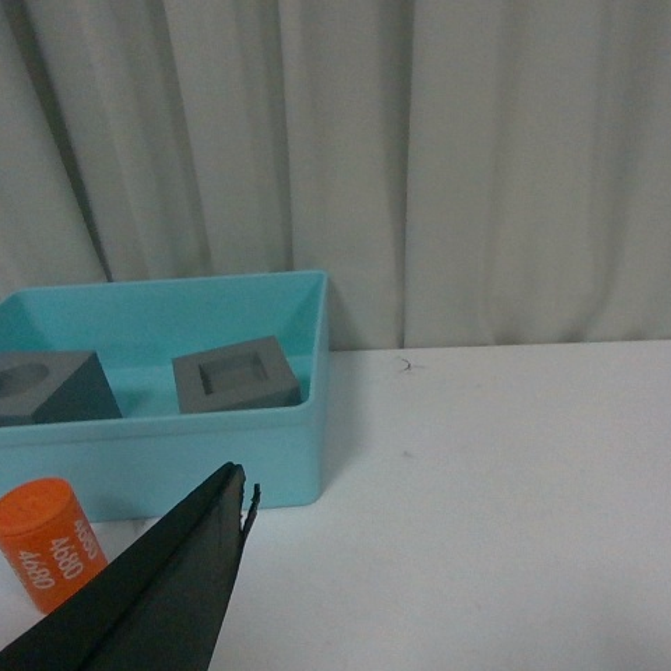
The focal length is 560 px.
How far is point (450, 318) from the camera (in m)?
0.614
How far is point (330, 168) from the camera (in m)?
0.517
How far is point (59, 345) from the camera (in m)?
0.589
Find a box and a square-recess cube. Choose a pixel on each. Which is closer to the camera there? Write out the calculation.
Box: at (129, 467), depth ≈ 39.7 cm
Square-recess cube: at (243, 376), depth ≈ 46.4 cm
Depths: 39.7 < 46.4
Closer: box
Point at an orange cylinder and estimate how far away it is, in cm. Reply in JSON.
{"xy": [39, 527], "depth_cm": 32.4}
